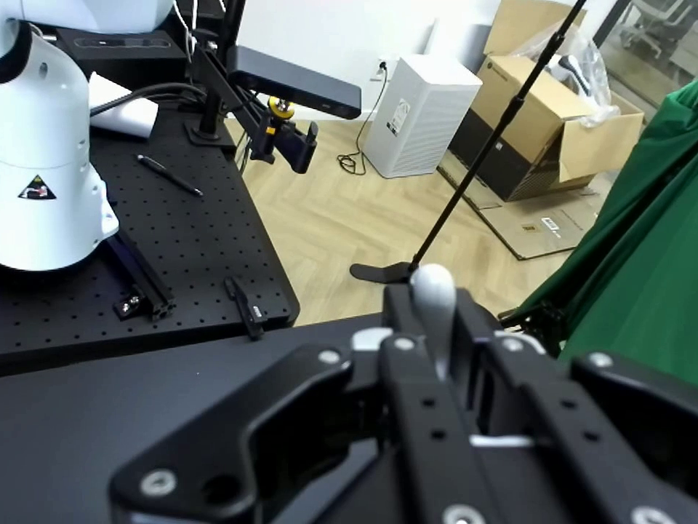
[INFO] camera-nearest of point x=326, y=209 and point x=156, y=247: point x=156, y=247
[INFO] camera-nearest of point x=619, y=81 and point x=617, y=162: point x=617, y=162
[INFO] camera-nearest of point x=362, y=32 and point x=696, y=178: point x=696, y=178
